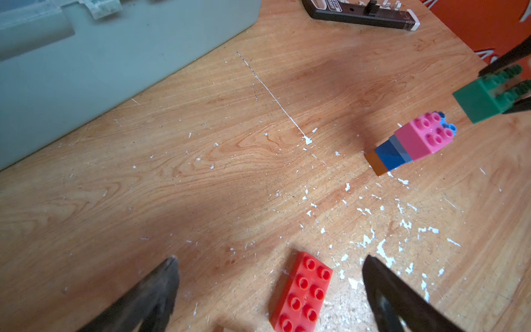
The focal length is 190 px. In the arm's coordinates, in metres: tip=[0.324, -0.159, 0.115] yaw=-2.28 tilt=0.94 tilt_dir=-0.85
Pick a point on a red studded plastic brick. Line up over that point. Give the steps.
Red studded plastic brick: pixel (296, 315)
Where the gripper would land: (249, 262)
Error right in the image ≈ 0.040 m
Error up in the image ≈ -0.038 m
Image right, in the arm's axes = (cos(yaw), sin(yaw)) = (cos(-2.28), sin(-2.28)) = (-0.651, -0.759)
Image up, in the arm's axes = (-sin(yaw), cos(yaw)) = (0.759, -0.651)
Move = error right · image right + error up · image up = 0.040 · (-0.651, -0.759) + (-0.038) · (0.759, -0.651) = (-0.055, -0.006) m
New position = tip + move = (0.324, -0.159) + (-0.055, -0.006) = (0.269, -0.165) m
Length of the move = √((-0.055)² + (-0.006)²) = 0.055 m
Lined up already (within 0.02 m)? 0.055 ≥ 0.02, so no
